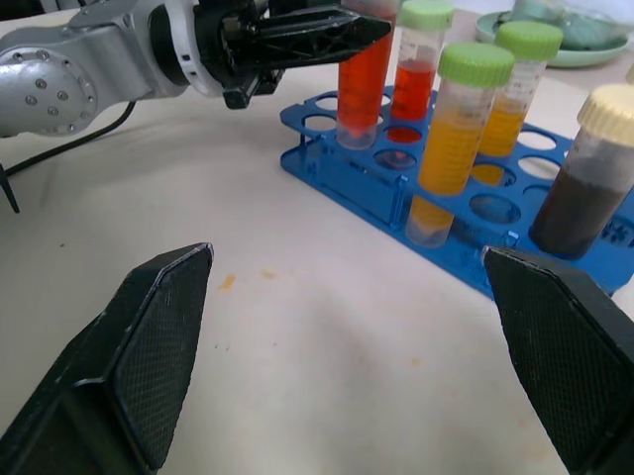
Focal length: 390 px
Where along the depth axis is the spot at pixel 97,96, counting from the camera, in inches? 9.3
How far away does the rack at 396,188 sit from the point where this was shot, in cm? 23.8
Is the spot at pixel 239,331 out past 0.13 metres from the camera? yes
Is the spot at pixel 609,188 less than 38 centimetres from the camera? yes
